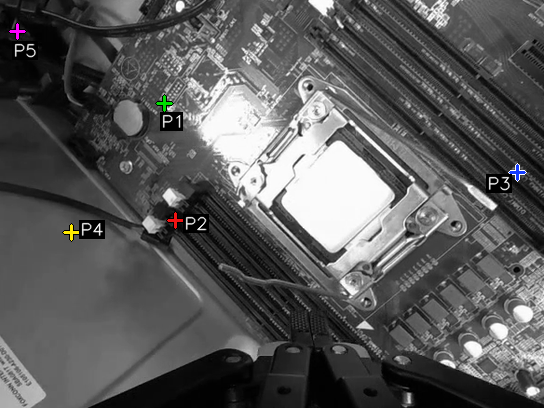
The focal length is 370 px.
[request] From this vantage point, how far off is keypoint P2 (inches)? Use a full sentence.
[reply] The distance between the camera and keypoint P2 comes out to 7.8 inches.
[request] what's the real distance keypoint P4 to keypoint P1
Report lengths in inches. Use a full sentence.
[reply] The distance from keypoint P4 to keypoint P1 is 3.3 inches.
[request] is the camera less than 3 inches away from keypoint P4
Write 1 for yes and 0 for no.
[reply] 0
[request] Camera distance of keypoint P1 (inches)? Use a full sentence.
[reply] From the viewpoint of this photo, keypoint P1 is 8.1 inches away.
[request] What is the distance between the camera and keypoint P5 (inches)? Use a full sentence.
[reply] Keypoint P5 has a depth from the camera of 8.8 inches.
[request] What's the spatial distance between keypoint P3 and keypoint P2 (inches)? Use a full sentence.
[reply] In the real scene, keypoint P3 and keypoint P2 are separated by 6.5 inches, point to point.
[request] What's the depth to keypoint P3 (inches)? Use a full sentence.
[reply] From the viewpoint of this photo, keypoint P3 is 6.0 inches away.
